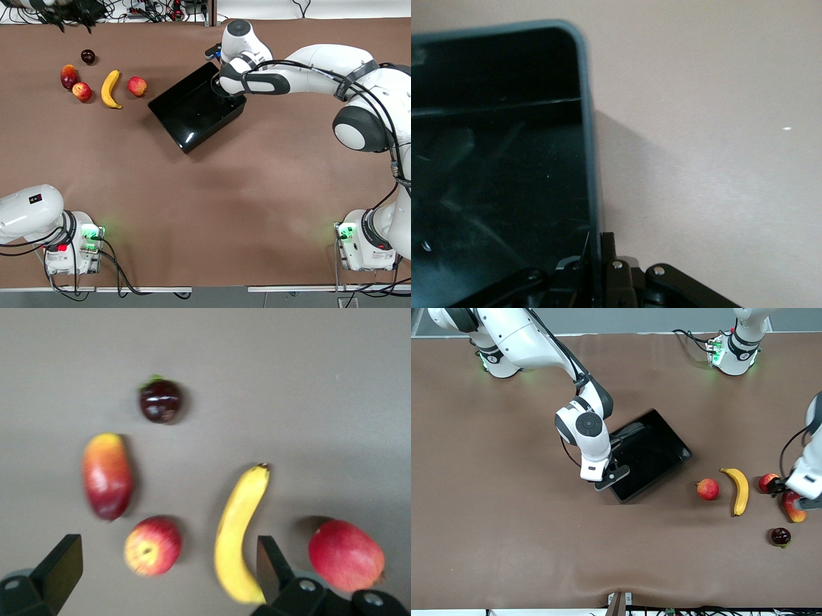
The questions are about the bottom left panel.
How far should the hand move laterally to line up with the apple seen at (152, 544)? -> 0.034 m left.
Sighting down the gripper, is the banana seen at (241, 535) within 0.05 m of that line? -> No.
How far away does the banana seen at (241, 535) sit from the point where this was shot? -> 0.379 m.
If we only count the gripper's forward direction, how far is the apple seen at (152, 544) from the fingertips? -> 0.200 m.
